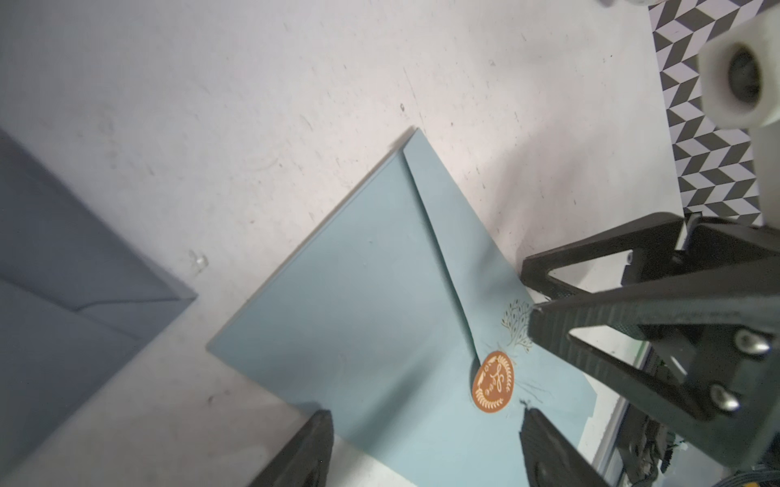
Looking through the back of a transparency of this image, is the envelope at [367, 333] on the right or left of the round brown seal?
Right.
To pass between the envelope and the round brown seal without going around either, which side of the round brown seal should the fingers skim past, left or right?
Left.
